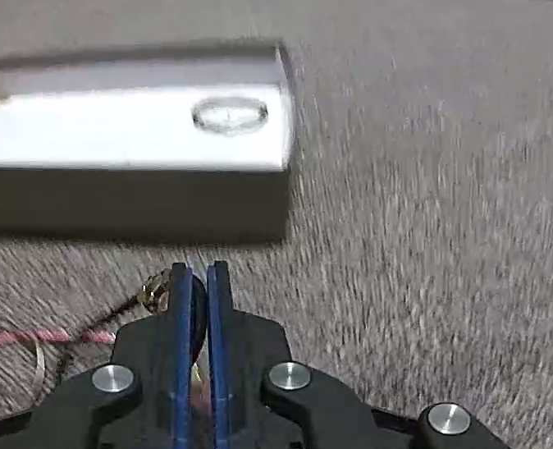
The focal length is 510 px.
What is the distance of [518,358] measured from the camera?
0.525 ft

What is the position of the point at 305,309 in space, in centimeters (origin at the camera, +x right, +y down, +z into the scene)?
(1.1, 3.0, 17.8)

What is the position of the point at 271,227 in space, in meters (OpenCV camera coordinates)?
(-0.002, 0.001, 0.206)

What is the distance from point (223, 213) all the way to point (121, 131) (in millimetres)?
138

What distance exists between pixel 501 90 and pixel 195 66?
0.771ft

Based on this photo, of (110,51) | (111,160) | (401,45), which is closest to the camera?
(111,160)

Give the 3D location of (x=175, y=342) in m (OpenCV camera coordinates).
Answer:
(-0.019, 0.023, 0.095)

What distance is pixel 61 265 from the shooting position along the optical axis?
192mm

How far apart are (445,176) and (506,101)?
0.13m

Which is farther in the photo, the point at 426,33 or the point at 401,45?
the point at 426,33

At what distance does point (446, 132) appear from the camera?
292 mm

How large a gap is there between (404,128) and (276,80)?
4.31 inches

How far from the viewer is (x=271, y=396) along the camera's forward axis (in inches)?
3.21

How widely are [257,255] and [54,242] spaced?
0.09 metres

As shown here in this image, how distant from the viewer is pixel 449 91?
1.143 ft

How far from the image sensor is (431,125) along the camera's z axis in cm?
29.9

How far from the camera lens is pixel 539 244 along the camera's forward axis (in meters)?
0.20

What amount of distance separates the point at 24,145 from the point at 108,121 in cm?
5.9

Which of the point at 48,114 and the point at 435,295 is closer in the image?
the point at 435,295

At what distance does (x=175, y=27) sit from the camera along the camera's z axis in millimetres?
507

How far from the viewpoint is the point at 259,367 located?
0.297 feet

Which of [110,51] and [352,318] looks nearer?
[352,318]

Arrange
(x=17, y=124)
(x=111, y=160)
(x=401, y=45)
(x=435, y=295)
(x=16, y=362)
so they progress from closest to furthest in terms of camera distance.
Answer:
(x=16, y=362)
(x=435, y=295)
(x=111, y=160)
(x=17, y=124)
(x=401, y=45)
